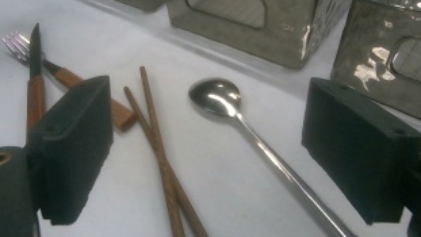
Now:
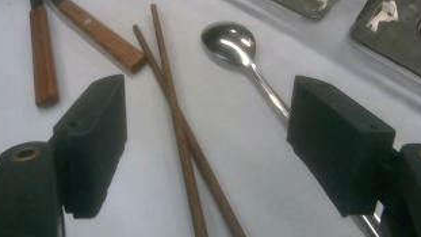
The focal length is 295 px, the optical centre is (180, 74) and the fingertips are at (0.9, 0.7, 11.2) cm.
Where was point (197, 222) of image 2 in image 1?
out of view
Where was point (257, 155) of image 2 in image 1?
[250, 205]
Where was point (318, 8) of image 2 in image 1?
[298, 59]
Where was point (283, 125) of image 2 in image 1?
[273, 172]
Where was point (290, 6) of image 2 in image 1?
[271, 59]
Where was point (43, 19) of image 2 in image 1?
[40, 87]
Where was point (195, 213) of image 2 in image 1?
out of view
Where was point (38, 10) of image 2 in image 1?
[36, 79]
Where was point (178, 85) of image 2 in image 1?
[166, 140]
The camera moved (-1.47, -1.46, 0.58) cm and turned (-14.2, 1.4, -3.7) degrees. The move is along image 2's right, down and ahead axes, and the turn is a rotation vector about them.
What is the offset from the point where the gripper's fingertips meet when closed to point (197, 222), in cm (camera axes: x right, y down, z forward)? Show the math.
In image 1: out of view, so can't triangulate
Depth by eye ≈ 16.1 cm
Right of the camera = (x - centre x) · depth / focal length = (197 - 180) · 16.1 / 295 = 0.9 cm
Down from the camera = (y - centre y) · depth / focal length = (222 - 74) · 16.1 / 295 = 8.1 cm
From the fingertips = (right, down, depth) - fingertips = (0.9, 8.1, 16.1) - (0.9, 0.7, 11.2) = (0.0, 7.4, 4.9) cm
Between the fingers? no
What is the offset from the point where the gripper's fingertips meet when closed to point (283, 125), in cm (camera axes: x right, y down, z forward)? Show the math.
In image 1: (273, 172)
Lens distortion: small
Without the rotation = (273, 172) rotated by (14.2, -1.4, 3.7) degrees = (257, 100)
Disparity in x = 257 - 283 = -26 px
Pixels from centre = 257 - 180 = 77 px
Depth = (focal length · move right - pixels from centre · move ahead) / disparity = (295 · (-1.47) - 77 · 0.58) / (-26) = (-433.65 - 44.66) / (-26) = -478.31 / (-26) = 18.4 cm
Right of the camera = (x - centre x) · depth / focal length = (283 - 180) · 18.4 / 295 = 6.4 cm
Down from the camera = (y - centre y) · depth / focal length = (125 - 74) · 18.4 / 295 = 3.2 cm
From the fingertips = (right, down, depth) - fingertips = (6.4, 3.2, 18.4) - (0.9, 0.7, 11.2) = (5.5, 2.5, 7.2) cm
Between the fingers? no
